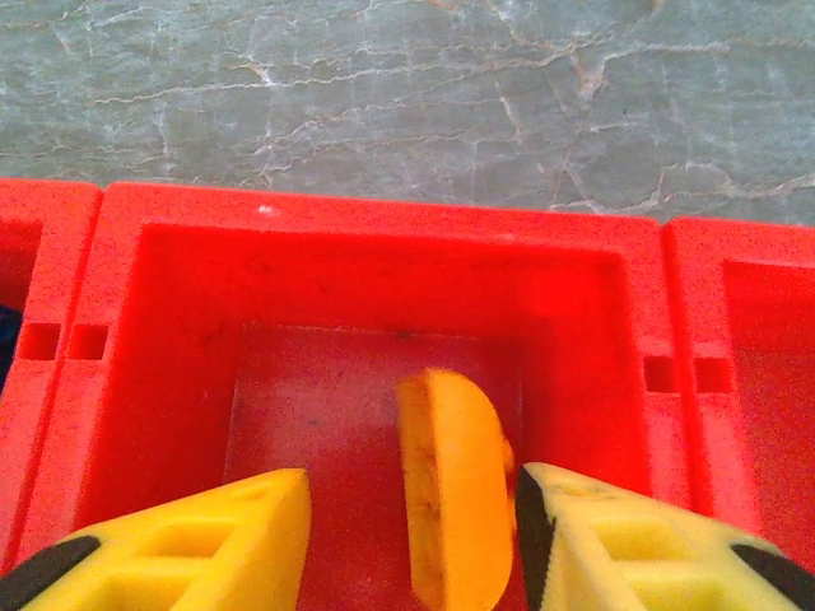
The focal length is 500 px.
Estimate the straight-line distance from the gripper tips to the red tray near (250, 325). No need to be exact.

10 cm

